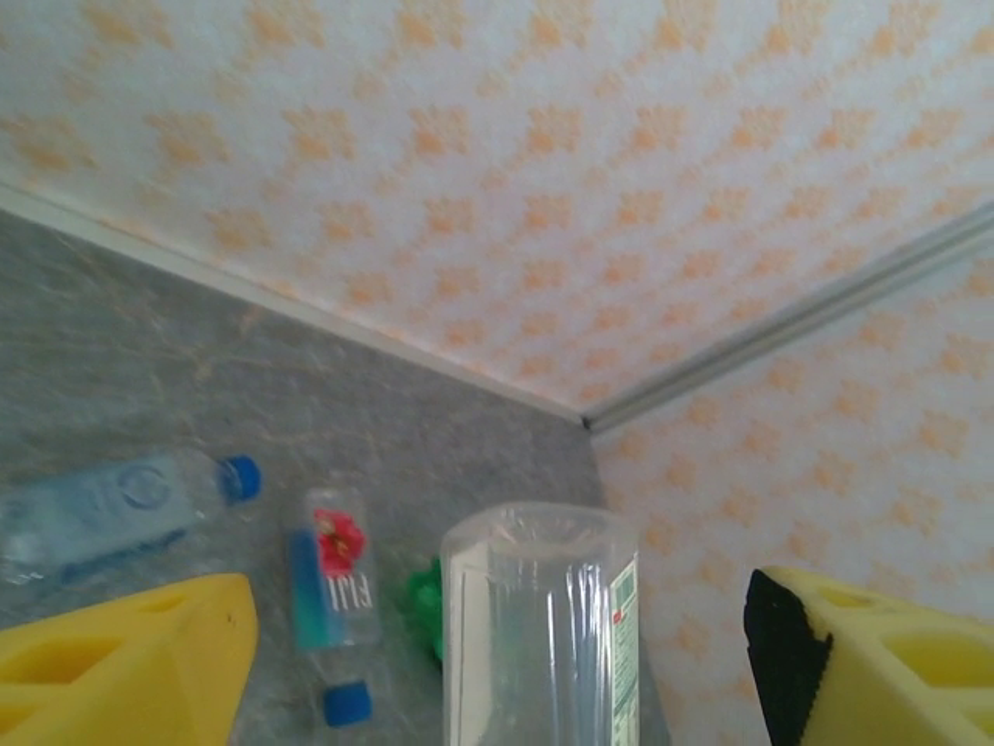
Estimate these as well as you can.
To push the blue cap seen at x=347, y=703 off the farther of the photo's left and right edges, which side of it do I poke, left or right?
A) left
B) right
A) left

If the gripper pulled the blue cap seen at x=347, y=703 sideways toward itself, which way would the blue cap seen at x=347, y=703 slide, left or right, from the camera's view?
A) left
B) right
B) right

